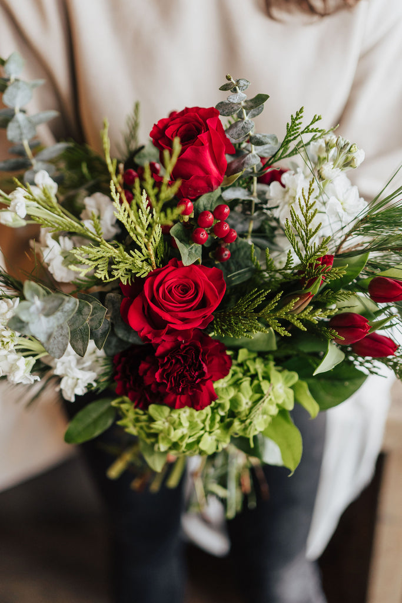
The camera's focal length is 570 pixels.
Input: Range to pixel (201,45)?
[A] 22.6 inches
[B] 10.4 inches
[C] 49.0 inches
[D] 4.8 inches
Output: [A] 22.6 inches
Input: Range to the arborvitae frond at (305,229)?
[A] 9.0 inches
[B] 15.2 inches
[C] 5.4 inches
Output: [B] 15.2 inches
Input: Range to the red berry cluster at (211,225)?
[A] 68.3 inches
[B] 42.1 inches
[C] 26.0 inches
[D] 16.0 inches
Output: [D] 16.0 inches
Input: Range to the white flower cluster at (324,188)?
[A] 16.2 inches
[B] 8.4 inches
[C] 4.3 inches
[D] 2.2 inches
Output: [A] 16.2 inches
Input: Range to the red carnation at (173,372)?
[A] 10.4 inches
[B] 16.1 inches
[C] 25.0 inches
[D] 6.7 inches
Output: [B] 16.1 inches
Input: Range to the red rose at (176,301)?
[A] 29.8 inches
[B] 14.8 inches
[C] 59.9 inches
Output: [B] 14.8 inches
